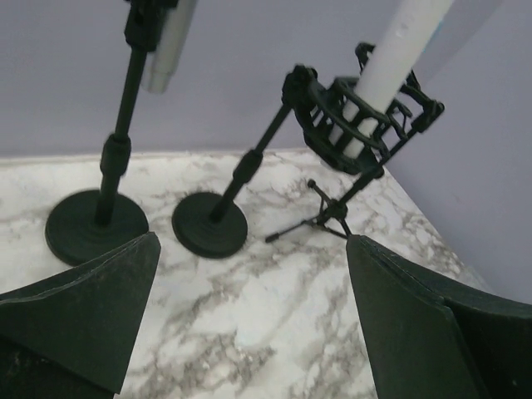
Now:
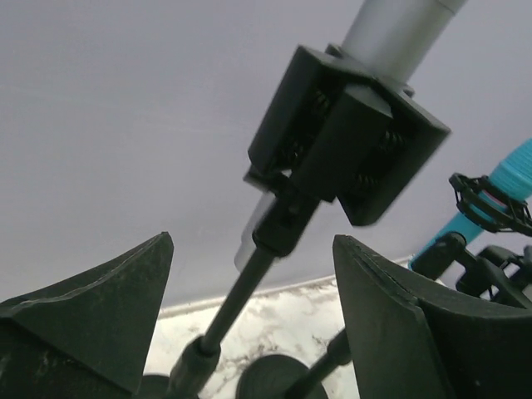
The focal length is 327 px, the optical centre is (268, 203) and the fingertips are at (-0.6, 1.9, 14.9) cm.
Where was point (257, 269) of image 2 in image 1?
[137, 69]
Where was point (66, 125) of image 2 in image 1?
out of view
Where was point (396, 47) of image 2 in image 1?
out of view
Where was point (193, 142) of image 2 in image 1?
out of view
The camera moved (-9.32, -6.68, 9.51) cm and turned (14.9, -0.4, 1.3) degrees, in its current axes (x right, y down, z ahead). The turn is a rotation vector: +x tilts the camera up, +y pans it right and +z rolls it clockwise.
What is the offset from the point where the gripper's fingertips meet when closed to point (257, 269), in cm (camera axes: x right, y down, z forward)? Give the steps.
Match in image 1: (137, 69)
Lens distortion: small
Without the rotation = (137, 69) rotated by (-14.9, 0.4, -1.3) degrees = (146, 164)
Parallax in x = 146 - 257 = -111 px
Pixels from centre = 146 - 268 = -122 px
Depth = (focal length · move right - pixels from centre · move ahead) / parallax = (327 · (-9.32) - (-122) · 9.51) / (-111) = (-3047.64 - (-1160.22)) / (-111) = -1887.42 / (-111) = 17.0 cm
Right of the camera = (x - centre x) · depth / focal length = (257 - 268) · 17.0 / 327 = -0.6 cm
Down from the camera = (y - centre y) · depth / focal length = (269 - 203) · 17.0 / 327 = 3.4 cm
Offset = (right, down, depth) - fingertips = (-0.6, 3.4, 17.0) - (-0.6, 1.9, 14.9) = (0.0, 1.5, 2.1) cm
Would closing now pinch that exact spot? no
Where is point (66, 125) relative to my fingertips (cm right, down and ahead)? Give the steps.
Match in image 1: out of view, so can't triangulate
Estimated depth ≈ 19.7 cm
Right of the camera = (x - centre x) · depth / focal length = (66 - 268) · 19.7 / 327 = -12.2 cm
Down from the camera = (y - centre y) · depth / focal length = (125 - 203) · 19.7 / 327 = -4.7 cm
Offset = (right, down, depth) - fingertips = (-12.2, -4.7, 19.7) - (-0.6, 1.9, 14.9) = (-11.6, -6.6, 4.8) cm
Would closing now pinch that exact spot? no
